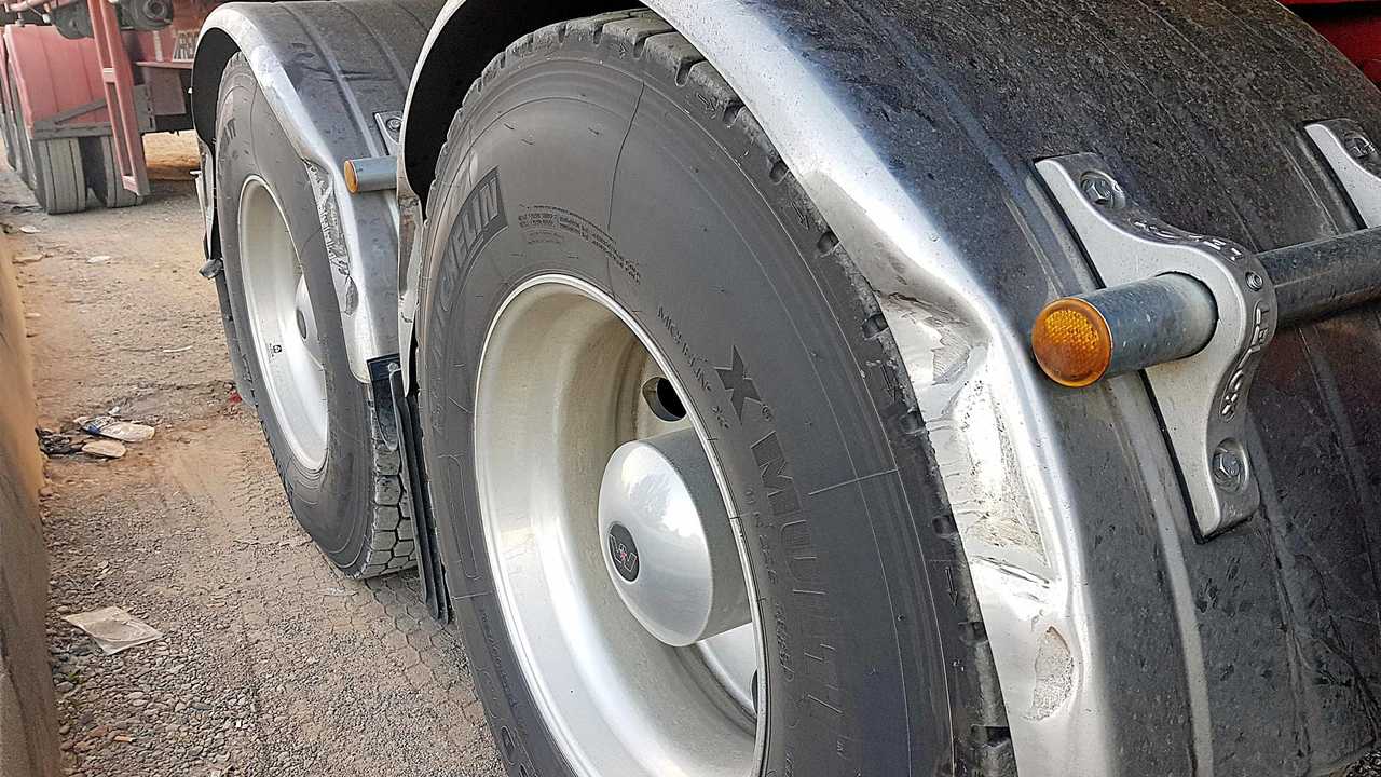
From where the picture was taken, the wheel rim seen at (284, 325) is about 3.48 meters away.
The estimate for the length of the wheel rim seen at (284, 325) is 0.60 meters.
